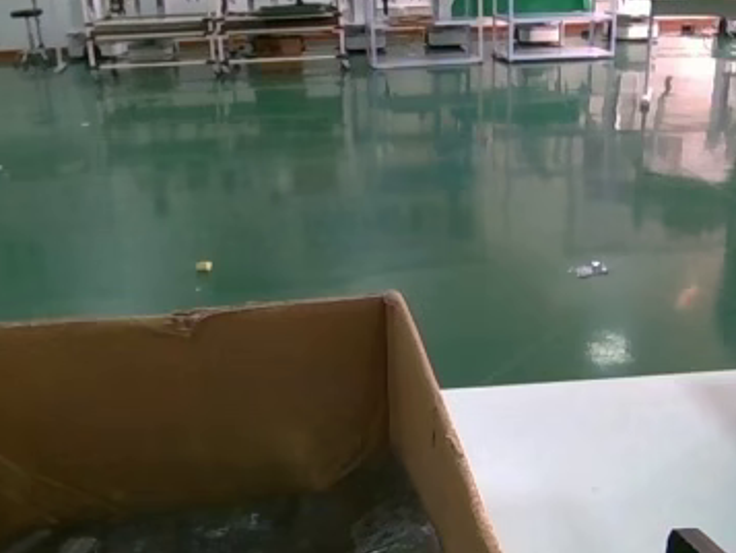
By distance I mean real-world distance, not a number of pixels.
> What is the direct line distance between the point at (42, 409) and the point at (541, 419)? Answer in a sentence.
Between the point at (42, 409) and the point at (541, 419), the distance is 34.2 cm.
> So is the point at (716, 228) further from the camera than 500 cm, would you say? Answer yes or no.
No.
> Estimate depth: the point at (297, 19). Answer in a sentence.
From the viewpoint of this photo, the point at (297, 19) is 570.8 cm away.
